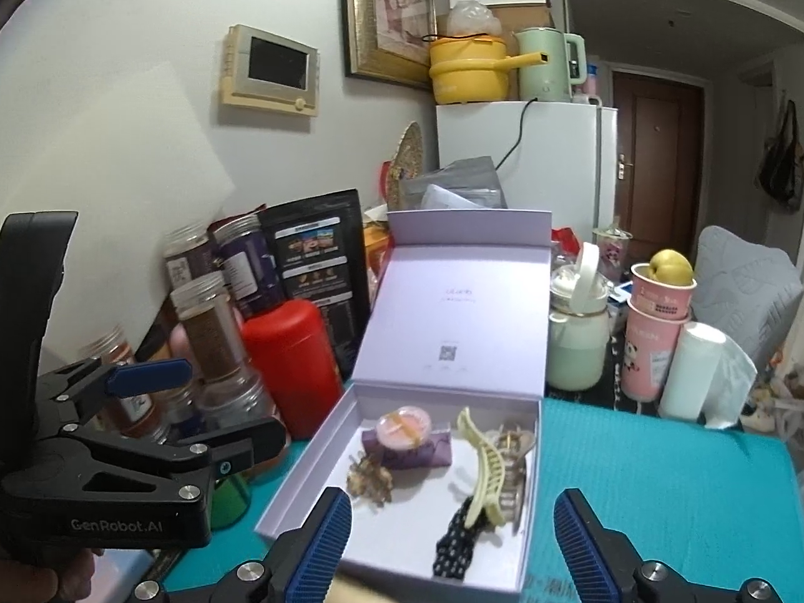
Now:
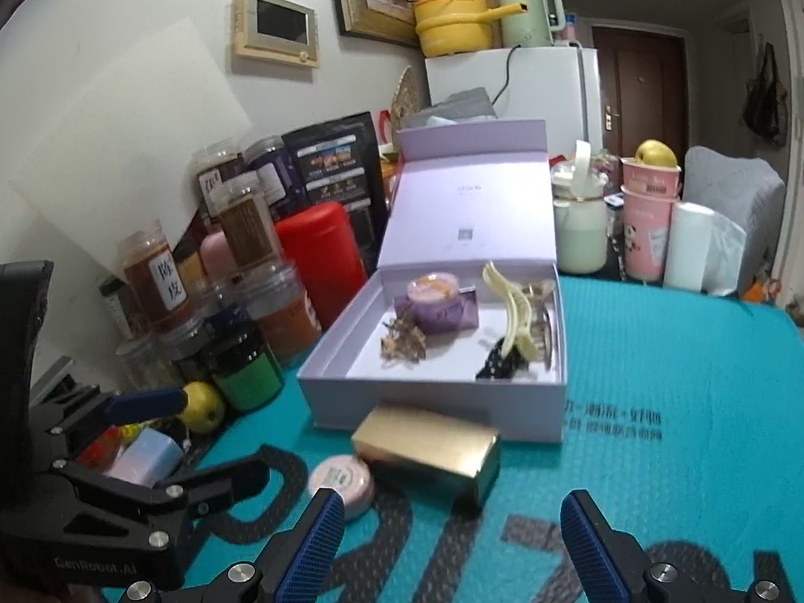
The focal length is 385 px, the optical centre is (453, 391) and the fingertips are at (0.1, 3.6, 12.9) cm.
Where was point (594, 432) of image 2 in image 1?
out of view
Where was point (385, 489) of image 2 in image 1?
out of view
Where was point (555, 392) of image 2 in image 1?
[510, 596]
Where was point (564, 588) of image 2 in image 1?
out of view
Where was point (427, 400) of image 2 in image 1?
[383, 585]
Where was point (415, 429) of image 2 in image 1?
out of view
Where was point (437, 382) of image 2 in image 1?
[393, 573]
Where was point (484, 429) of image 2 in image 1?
out of view
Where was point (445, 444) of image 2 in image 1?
out of view
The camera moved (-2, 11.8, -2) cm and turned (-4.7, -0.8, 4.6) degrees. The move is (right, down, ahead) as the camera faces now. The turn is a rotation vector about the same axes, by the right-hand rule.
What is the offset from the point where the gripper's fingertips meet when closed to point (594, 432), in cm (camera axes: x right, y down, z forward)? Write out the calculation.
Match in image 1: out of view, so can't triangulate
Depth by eye ≈ 29.8 cm
Right of the camera ≈ 11.5 cm
Down from the camera ≈ 3.4 cm
Offset = (right, down, depth) − fingertips = (11.5, 3.4, 29.8) − (0.1, 3.6, 12.9) = (11.4, -0.2, 16.9) cm
Would the fingertips close on that exact spot? no
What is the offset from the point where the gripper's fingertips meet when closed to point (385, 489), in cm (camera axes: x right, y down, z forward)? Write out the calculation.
Match in image 1: out of view, so can't triangulate
Depth by eye ≈ 28.2 cm
Right of the camera ≈ -5.1 cm
Down from the camera ≈ 7.4 cm
Offset = (right, down, depth) − fingertips = (-5.1, 7.4, 28.2) − (0.1, 3.6, 12.9) = (-5.2, 3.8, 15.3) cm
Would the fingertips close on that exact spot? no
